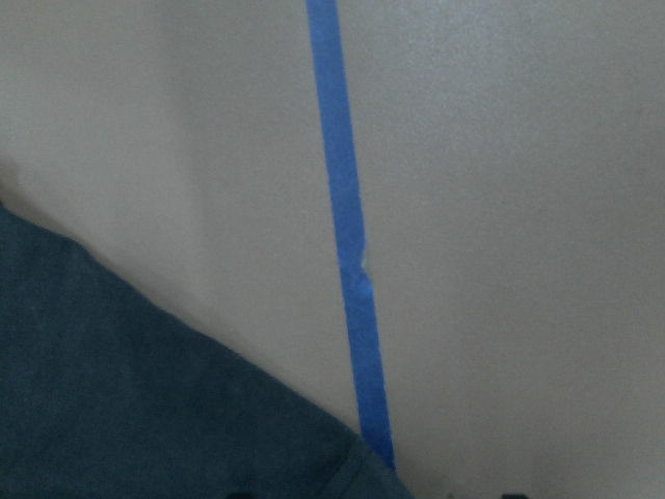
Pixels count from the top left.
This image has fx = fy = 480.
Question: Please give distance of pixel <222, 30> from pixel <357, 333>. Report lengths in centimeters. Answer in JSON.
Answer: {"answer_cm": 11.4}

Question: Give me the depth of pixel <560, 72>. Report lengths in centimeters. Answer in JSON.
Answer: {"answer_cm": 14.8}

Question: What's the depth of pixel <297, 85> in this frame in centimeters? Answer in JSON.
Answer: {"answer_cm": 16.3}

